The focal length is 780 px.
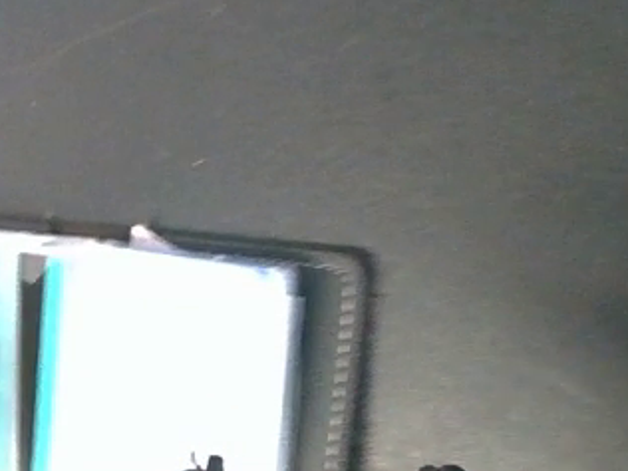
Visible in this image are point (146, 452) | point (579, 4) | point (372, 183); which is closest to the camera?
point (579, 4)

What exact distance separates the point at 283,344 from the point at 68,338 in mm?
72

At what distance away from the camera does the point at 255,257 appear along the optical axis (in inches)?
6.90

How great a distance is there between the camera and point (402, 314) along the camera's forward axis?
0.504ft

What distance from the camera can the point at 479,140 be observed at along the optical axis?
0.14 m

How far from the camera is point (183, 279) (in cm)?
17.5

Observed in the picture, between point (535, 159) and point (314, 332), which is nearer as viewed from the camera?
point (535, 159)

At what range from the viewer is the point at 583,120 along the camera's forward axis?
0.13 meters

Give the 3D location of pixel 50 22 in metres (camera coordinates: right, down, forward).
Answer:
(-0.075, -0.061, 0.220)

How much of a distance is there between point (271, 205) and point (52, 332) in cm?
7.4

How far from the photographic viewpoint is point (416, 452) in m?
0.15

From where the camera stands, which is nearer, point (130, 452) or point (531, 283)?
point (531, 283)

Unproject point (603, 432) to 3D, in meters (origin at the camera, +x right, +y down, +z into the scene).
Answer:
(0.049, 0.033, 0.131)

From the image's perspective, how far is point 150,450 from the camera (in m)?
0.18

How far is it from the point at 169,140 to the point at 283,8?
44 mm

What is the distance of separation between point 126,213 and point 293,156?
54 mm

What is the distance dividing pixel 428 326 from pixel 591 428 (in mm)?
34

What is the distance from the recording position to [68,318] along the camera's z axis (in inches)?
7.88

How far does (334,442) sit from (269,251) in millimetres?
43

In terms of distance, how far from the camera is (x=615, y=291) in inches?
5.15

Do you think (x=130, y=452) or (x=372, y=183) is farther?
(x=130, y=452)

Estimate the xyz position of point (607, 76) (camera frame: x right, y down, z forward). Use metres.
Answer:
(0.050, -0.027, 0.132)

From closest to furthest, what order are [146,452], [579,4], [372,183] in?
[579,4], [372,183], [146,452]
